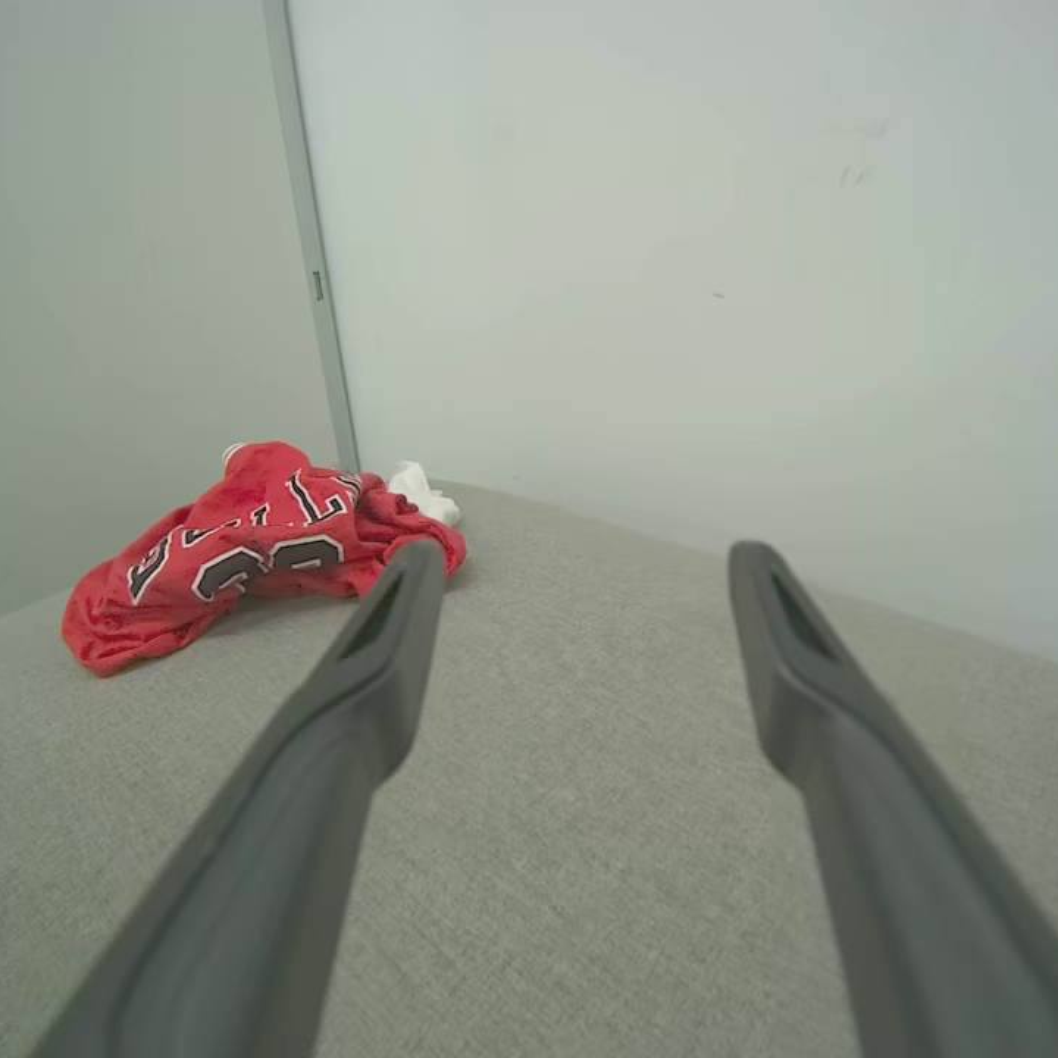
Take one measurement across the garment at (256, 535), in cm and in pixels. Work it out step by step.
Real size ≈ 24.3 cm
Edges: (74, 590), (428, 484)
Size in the image = sqrt((428 - 74)^2 + (590 - 484)^2) = 370 px
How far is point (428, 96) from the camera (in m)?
0.770
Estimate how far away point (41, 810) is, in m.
0.304
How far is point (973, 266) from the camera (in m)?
0.489
